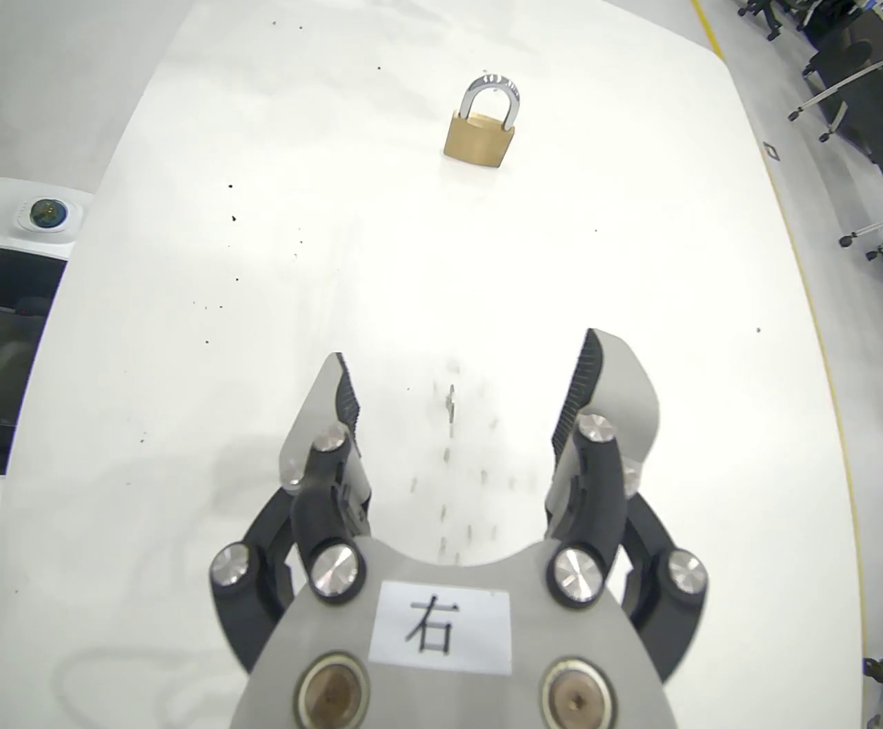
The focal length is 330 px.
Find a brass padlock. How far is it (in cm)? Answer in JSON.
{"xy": [477, 140], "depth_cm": 23.0}
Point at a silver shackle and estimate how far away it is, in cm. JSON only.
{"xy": [488, 82], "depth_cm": 20.3}
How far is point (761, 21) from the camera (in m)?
2.686
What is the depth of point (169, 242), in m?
0.178
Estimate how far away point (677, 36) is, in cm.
37.8
